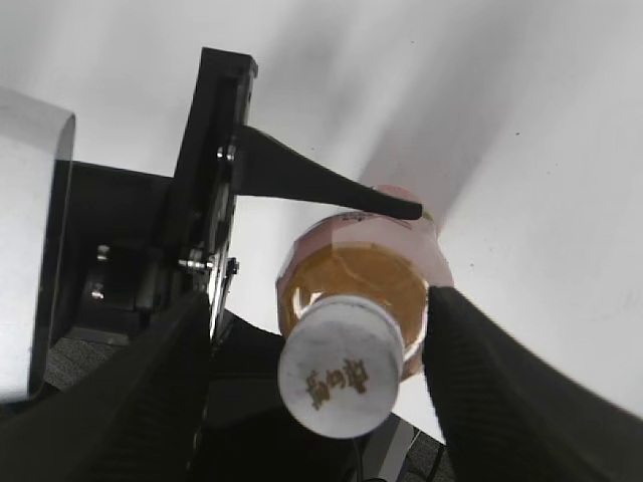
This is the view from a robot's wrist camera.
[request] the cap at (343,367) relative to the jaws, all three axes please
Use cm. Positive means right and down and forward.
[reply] [0.5, 0.6, -0.8]
